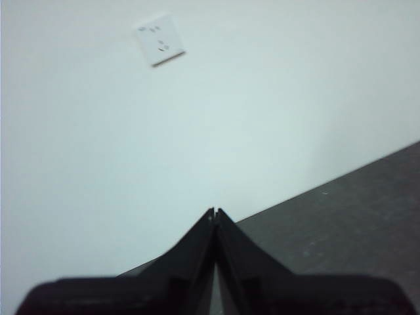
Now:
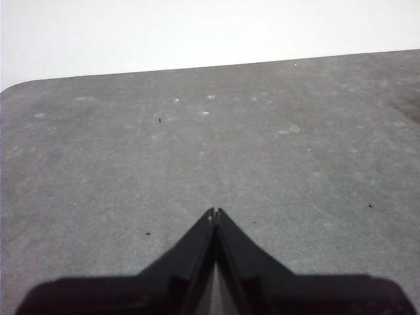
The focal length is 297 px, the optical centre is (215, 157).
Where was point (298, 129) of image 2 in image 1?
hidden
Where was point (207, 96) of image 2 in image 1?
hidden
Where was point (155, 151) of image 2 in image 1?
out of view
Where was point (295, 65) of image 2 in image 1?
[319, 193]
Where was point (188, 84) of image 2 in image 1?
hidden
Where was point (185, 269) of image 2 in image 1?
on the gripper
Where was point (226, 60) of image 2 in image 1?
[259, 206]
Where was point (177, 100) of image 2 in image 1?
hidden
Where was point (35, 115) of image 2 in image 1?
out of view
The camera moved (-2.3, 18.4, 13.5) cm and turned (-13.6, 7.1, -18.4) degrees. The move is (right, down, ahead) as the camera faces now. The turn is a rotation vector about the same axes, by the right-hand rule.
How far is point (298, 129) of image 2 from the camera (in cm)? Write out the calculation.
Match in image 1: hidden, so can't triangulate
Estimated depth ≈ 43.3 cm
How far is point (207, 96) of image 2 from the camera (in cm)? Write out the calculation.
Match in image 1: hidden, so can't triangulate
Estimated depth ≈ 55.4 cm
